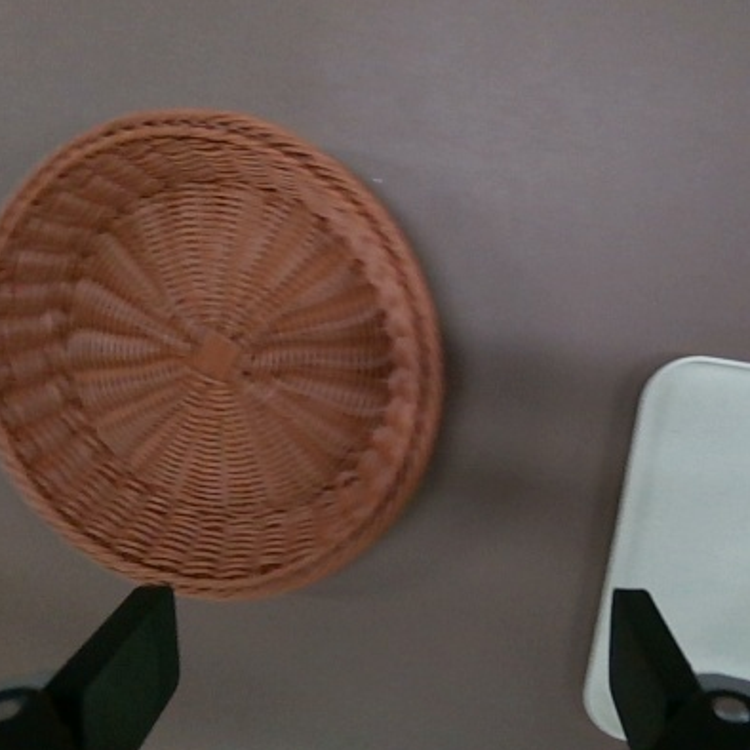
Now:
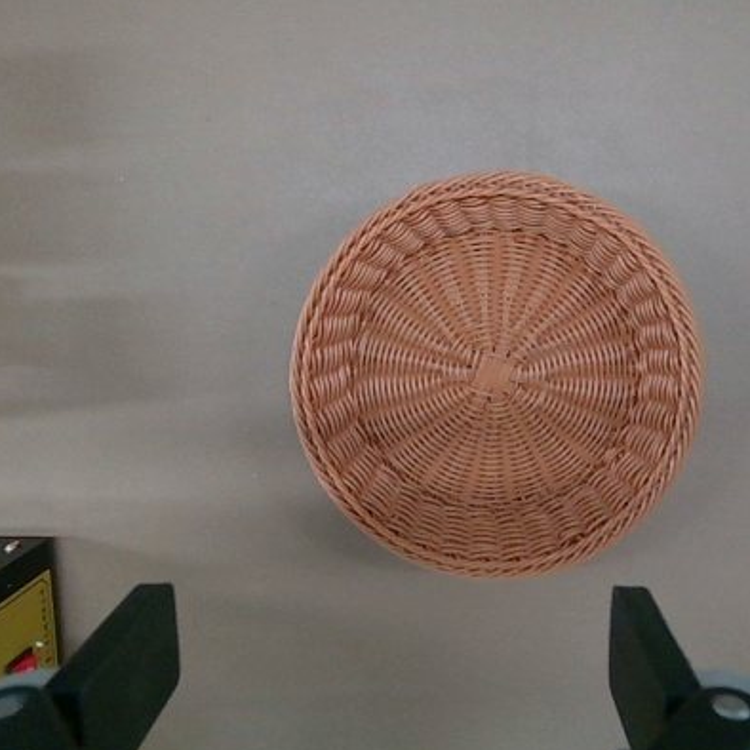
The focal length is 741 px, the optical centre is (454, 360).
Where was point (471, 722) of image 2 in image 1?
[157, 737]
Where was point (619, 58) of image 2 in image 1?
out of view
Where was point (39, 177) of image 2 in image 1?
out of view
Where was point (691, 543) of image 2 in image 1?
[430, 599]
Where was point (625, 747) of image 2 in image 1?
out of view
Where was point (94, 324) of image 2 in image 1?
out of view
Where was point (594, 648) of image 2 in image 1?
[303, 690]
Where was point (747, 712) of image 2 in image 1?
on the gripper
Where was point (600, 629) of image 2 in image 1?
[312, 670]
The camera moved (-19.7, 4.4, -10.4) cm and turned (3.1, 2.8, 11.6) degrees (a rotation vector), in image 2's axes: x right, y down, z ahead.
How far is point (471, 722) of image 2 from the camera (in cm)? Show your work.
Match in image 1: (157, 737)
Lens distortion: small
With the camera's turn undone = (157, 737) rotated by (-3.1, -2.8, -11.6) degrees = (195, 856)
Shift in x = 195 − 471 = -276 px
Pixels from centre = 195 − 454 = -259 px
Depth = (focal length × move right − pixels from centre × move ahead) / shift = (741 × (-19.7) − (-259) × (-10.4)) / (-276) = (-14597.7 − 2693.6) / (-276) = -17291.3 / (-276) = 62.6 cm
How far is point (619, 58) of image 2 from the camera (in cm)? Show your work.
Match in image 1: out of view, so can't triangulate
Depth by eye ≈ 54.9 cm
